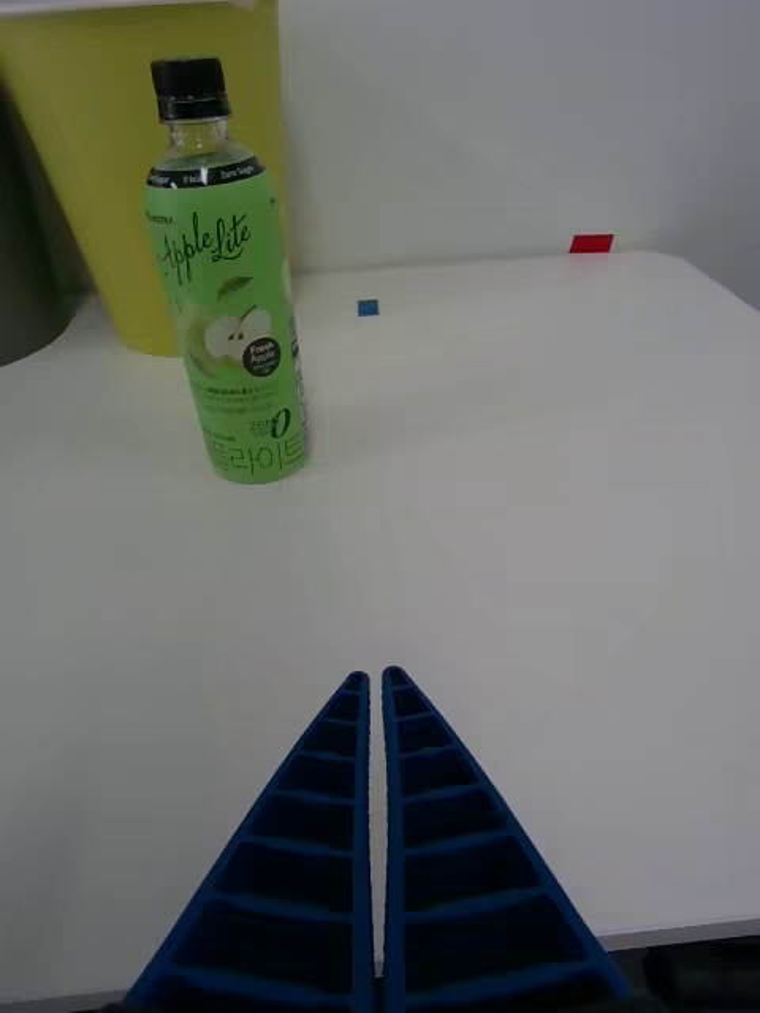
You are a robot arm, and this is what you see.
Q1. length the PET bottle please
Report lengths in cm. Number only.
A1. 20.2

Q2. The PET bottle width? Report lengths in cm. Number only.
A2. 5.9

